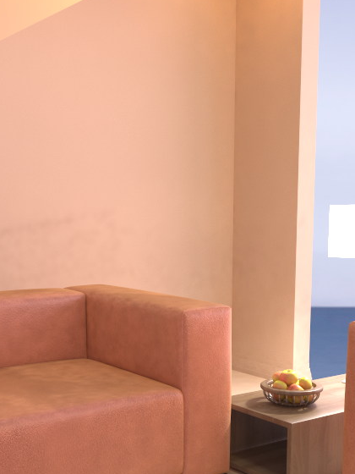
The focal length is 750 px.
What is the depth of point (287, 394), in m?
2.839
